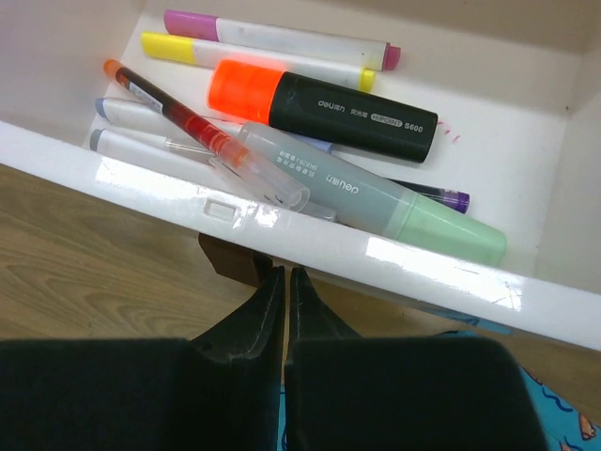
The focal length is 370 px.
**Question:** camera to the spot at pixel 316,331 distance pls
**Answer:** 8.3 cm

**Question:** camera to the spot at pixel 207,280 distance pls
**Answer:** 33.0 cm

**Question:** camera to the spot at pixel 246,188 distance pls
**Answer:** 15.1 cm

**Question:** camera to the spot at pixel 296,101 distance pls
**Answer:** 16.8 cm

**Question:** camera to the spot at pixel 313,34 distance pls
**Answer:** 17.7 cm

**Question:** camera to the spot at pixel 323,239 distance pls
**Answer:** 10.4 cm

**Question:** How far is the spot at pixel 296,101 from the spot at pixel 323,239?
**Answer:** 8.8 cm

